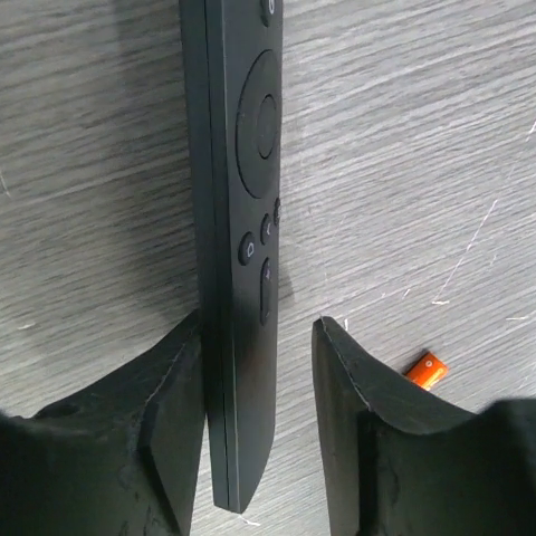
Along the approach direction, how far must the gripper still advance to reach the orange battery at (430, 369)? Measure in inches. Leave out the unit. 0.4
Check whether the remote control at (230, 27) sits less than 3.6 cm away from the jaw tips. no
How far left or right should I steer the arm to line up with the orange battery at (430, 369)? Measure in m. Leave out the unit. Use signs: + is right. 0.067
